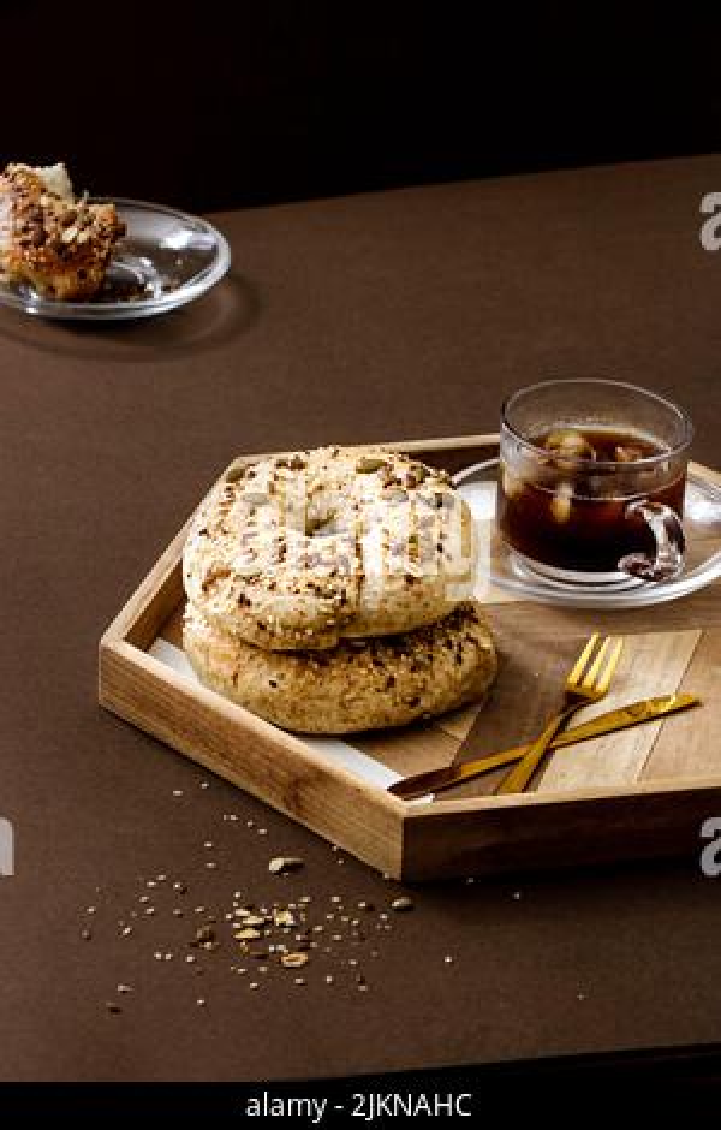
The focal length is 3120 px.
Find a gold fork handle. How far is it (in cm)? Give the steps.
Location: (534, 753)
Opposite edges: (501, 794), (575, 703)
Size in the image = sqrt((575 - 501)**2 + (794 - 703)**2) = 117 px
Real size ~ 4.4 cm
Distance = focal length * real size / size in the image = 3120 * 4.4 / 117 = 117.3 cm
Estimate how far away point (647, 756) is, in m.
1.178
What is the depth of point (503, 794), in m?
1.143
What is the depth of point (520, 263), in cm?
161.1
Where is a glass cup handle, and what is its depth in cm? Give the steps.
Location: (664, 544)
Opposite edges: (654, 580), (659, 503)
Size in the image = sqrt((659 - 654)**2 + (580 - 503)**2) = 77 px
Real size ~ 3.1 cm
Distance = focal length * real size / size in the image = 3120 * 3.1 / 77 = 125.6 cm
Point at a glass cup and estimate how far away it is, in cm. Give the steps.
Location: (592, 482)
Opposite edges: (558, 381), (626, 580)
Size in the image = sqrt((626 - 558)**2 + (580 - 381)**2) = 210 px
Real size ~ 8.7 cm
Distance = focal length * real size / size in the image = 3120 * 8.7 / 210 = 129.3 cm
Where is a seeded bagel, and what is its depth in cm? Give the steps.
Location: (349, 674)
Opposite edges: (198, 676), (496, 669)
Size in the image = sqrt((496 - 198)**2 + (676 - 669)**2) = 298 px
Real size ~ 11.3 cm
Distance = focal length * real size / size in the image = 3120 * 11.3 / 298 = 118.3 cm
